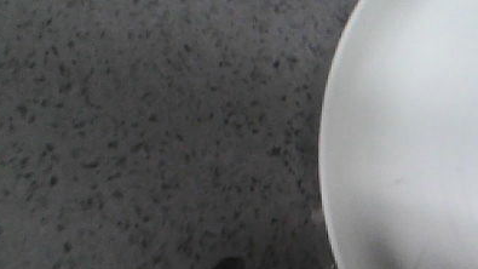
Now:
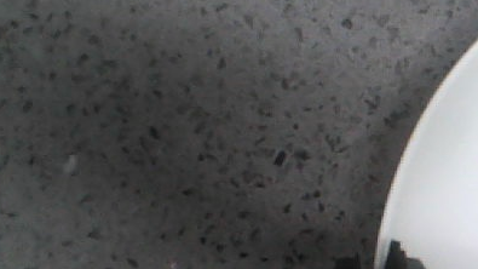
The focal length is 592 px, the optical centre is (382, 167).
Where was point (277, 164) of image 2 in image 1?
[275, 69]
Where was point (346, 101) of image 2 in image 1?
[323, 21]
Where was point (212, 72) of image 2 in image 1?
[224, 7]
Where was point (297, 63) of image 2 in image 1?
out of view
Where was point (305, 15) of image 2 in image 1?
out of view
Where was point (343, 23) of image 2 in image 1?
out of view
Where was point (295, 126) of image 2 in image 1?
[287, 41]
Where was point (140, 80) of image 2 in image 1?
[174, 16]
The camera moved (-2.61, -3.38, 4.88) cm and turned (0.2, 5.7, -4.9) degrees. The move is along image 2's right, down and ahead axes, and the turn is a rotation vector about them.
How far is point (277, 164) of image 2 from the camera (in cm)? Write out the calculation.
Match in image 1: (275, 69)
Lens distortion: small
Without the rotation = (275, 69) rotated by (-0.2, -5.7, 4.9) degrees = (222, 57)
Disparity in y = 57 - 164 = -107 px
Pixels from centre = 57 - 167 = -110 px
Depth = (focal length · move down - pixels from centre · move ahead) / disparity = (592 · (-3.38) - (-110) · 4.88) / (-107) = (-2000.96 - (-536.8)) / (-107) = -1464.16 / (-107) = 13.7 cm
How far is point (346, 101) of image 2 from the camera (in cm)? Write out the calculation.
Match in image 1: (323, 21)
Lens distortion: small
Without the rotation = (323, 21) rotated by (-0.2, -5.7, 4.9) degrees = (276, 14)
Disparity in y = 14 - 101 = -87 px
Pixels from centre = 14 - 167 = -153 px
Depth = (focal length · move down - pixels from centre · move ahead) / disparity = (592 · (-3.38) - (-153) · 4.88) / (-87) = (-2000.96 - (-746.64)) / (-87) = -1254.32 / (-87) = 14.4 cm
